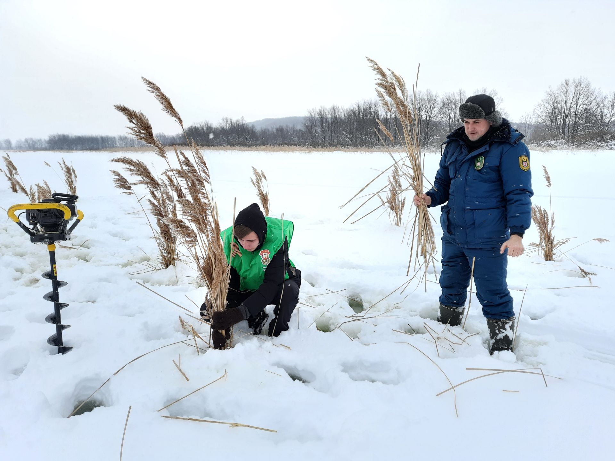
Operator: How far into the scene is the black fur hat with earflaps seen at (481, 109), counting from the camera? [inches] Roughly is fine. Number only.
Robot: 93
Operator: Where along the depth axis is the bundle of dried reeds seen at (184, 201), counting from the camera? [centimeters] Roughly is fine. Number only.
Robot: 207
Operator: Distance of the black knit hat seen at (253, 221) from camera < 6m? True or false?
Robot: True.
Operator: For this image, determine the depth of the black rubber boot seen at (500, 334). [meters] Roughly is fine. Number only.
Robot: 2.52
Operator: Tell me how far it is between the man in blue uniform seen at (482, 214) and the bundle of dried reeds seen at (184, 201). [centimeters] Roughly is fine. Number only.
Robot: 194
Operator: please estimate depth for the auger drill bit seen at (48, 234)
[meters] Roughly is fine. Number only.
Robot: 2.17
